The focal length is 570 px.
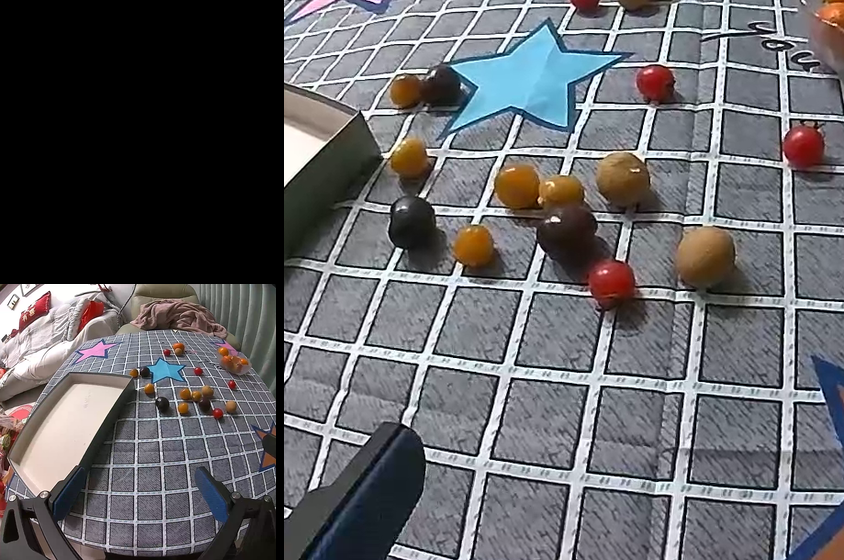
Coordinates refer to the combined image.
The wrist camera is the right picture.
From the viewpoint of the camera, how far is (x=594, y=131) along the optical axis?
1.011 ft

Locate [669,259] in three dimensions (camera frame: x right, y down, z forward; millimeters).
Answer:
(48, -9, 252)

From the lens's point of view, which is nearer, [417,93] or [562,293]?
[562,293]

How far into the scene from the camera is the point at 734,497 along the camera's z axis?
19.0 cm

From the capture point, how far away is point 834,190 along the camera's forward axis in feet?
0.851

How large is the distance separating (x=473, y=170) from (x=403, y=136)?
0.070m

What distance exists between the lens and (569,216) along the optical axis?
0.830ft

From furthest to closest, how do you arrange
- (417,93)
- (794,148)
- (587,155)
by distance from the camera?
1. (417,93)
2. (587,155)
3. (794,148)

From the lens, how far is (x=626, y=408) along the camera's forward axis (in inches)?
8.56

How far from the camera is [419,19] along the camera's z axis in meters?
0.430

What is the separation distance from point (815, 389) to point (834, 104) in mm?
183

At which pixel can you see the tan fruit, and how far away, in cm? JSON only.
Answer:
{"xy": [706, 256], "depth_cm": 22.9}

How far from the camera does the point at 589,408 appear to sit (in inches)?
8.68

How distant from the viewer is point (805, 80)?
311 mm

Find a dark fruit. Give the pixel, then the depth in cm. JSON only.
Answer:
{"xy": [565, 228], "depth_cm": 25.1}

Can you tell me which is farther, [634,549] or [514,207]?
[514,207]

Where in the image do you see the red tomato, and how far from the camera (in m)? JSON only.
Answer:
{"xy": [612, 281], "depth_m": 0.237}

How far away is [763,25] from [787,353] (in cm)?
25.3

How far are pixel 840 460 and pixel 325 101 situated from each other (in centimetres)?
35.0

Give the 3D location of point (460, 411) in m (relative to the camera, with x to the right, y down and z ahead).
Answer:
(-0.044, 0.055, 0.232)
